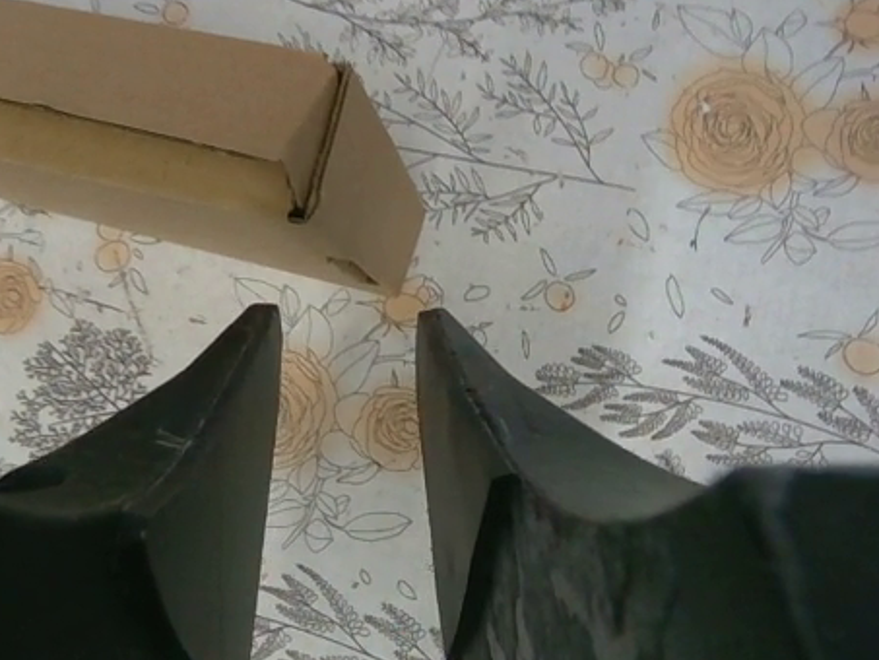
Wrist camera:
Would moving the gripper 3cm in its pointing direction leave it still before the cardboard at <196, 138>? no
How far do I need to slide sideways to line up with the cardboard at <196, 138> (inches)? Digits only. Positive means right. -1.0
